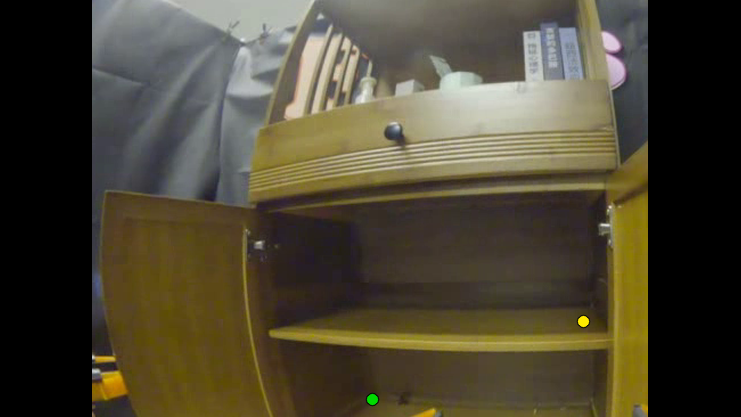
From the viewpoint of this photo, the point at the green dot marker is 33 in away.
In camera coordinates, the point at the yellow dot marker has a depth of 18 in.
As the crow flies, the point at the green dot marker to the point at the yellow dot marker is 25 in.
